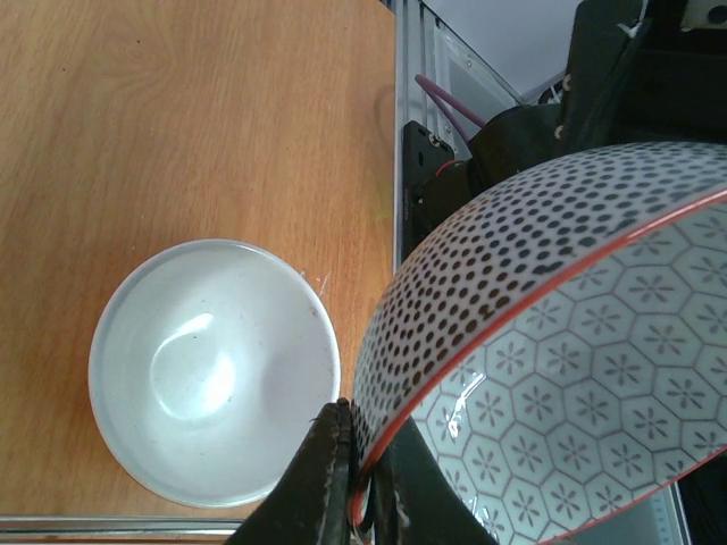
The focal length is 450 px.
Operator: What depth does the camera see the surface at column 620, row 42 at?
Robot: Around 14.1 centimetres
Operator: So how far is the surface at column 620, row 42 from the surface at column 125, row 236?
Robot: Around 23.6 centimetres
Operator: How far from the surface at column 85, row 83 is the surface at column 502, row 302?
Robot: Around 27.4 centimetres
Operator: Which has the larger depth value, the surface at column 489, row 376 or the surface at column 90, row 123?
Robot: The surface at column 90, row 123
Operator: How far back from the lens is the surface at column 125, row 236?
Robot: Around 23.6 centimetres
